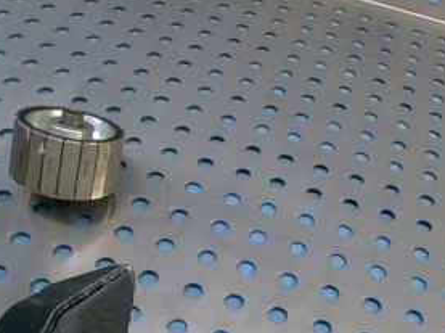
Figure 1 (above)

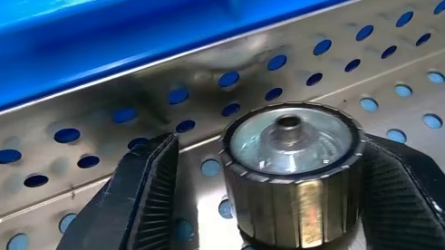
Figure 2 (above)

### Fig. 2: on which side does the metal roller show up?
right

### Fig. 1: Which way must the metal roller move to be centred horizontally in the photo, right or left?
right

